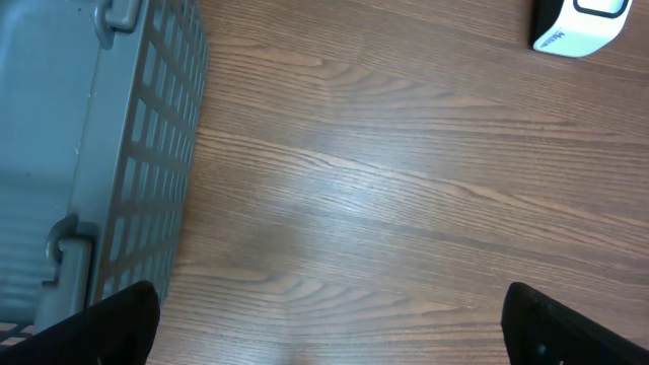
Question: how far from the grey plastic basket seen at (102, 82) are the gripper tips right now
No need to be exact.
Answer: Approx. 15 centimetres

